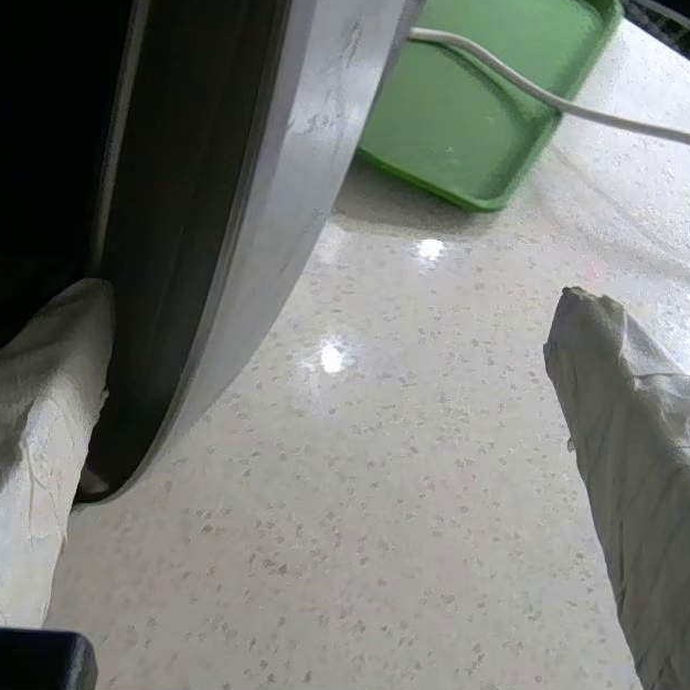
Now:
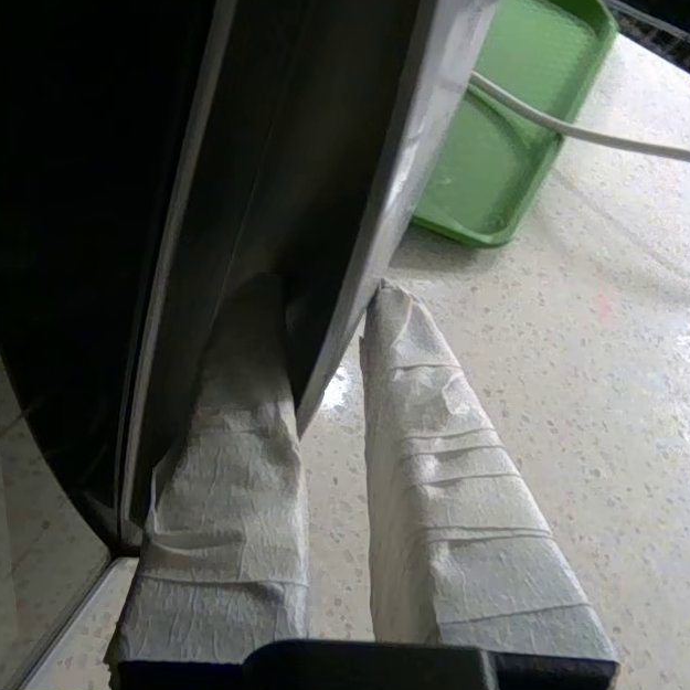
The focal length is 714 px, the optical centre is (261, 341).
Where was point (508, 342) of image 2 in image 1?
[497, 299]
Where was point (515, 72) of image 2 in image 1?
[519, 49]
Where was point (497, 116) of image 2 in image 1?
[499, 90]
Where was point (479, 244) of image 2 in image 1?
[476, 208]
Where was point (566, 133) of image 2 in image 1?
[565, 109]
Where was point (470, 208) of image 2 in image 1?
[470, 175]
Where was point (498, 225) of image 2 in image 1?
[495, 192]
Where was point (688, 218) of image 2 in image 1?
[676, 196]
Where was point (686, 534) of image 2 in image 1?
hidden
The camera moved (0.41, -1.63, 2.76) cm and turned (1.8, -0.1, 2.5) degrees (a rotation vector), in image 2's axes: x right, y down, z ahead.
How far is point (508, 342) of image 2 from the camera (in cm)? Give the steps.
Match in image 1: (497, 299)
Lens distortion: small
Corrected for the turn = (497, 299) rotated by (-1.8, 0.1, -2.5) degrees = (496, 311)
Disparity in y = 311 - 342 = -31 px
Pixels from centre = 311 - 341 = -30 px
Depth = (focal length × move down - pixels from centre × move ahead) / disparity = (714 × (-1.63) - (-30) × 2.76) / (-31) = (-1163.82 - (-82.8)) / (-31) = -1081.02 / (-31) = 34.9 cm
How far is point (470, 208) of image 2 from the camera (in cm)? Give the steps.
Match in image 1: (470, 175)
Lens distortion: small
Corrected for the turn = (470, 175) rotated by (-1.8, 0.1, -2.5) degrees = (463, 189)
Disparity in y = 189 - 208 = -19 px
Pixels from centre = 189 - 341 = -152 px
Depth = (focal length × move down - pixels from centre × move ahead) / disparity = (714 × (-1.63) - (-152) × 2.76) / (-19) = (-1163.82 - (-419.52)) / (-19) = -744.3 / (-19) = 39.2 cm
